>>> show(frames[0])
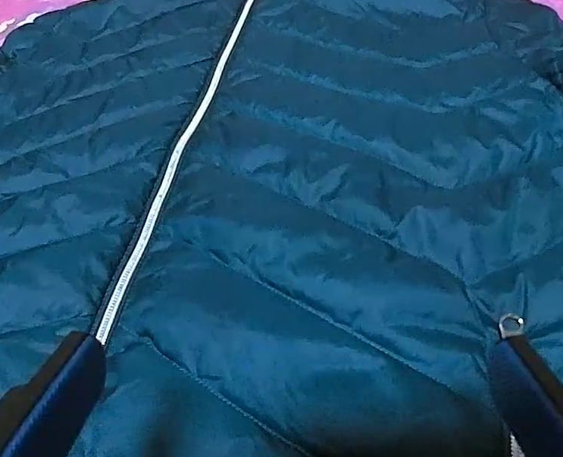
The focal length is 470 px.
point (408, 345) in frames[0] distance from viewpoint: 206 mm
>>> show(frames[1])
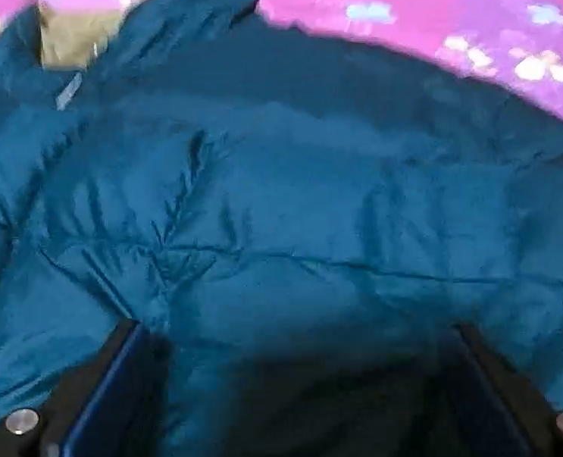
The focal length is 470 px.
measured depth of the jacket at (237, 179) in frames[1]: 144 mm
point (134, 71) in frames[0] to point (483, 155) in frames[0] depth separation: 121 mm
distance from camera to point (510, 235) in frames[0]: 230 mm
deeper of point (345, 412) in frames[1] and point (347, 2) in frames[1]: point (347, 2) in frames[1]
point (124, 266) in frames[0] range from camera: 251 mm
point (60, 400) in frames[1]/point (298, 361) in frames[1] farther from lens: point (298, 361) in frames[1]
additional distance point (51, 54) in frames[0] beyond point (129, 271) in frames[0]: 171 mm
